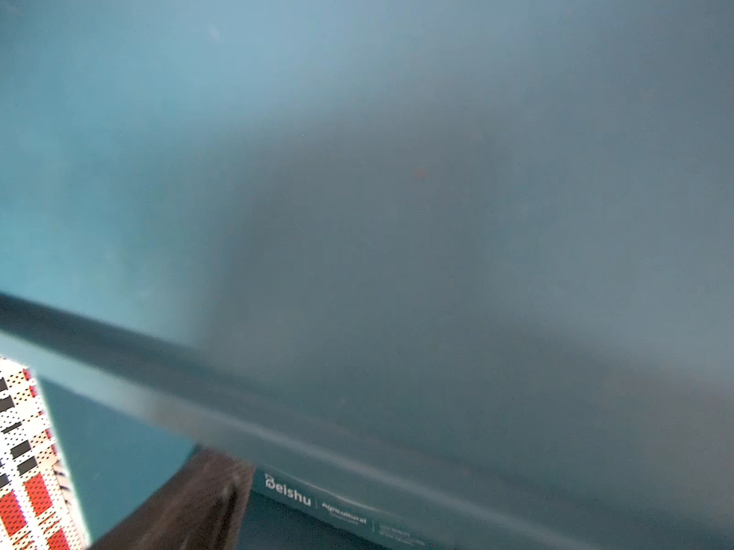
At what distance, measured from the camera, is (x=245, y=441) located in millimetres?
58

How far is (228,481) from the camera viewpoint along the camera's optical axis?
8.3 cm

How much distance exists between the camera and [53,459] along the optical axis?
1.968 feet

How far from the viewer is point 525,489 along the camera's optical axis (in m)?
0.05

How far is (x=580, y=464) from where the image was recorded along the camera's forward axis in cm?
4.3

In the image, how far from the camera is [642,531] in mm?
55

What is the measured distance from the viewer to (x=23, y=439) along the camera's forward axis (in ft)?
1.85

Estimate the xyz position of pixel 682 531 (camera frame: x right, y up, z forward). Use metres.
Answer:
(0.043, -0.033, 0.040)

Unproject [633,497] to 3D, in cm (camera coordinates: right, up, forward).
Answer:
(3.7, -2.9, 4.1)

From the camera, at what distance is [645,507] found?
4.1cm

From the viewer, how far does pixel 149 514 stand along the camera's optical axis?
64 millimetres
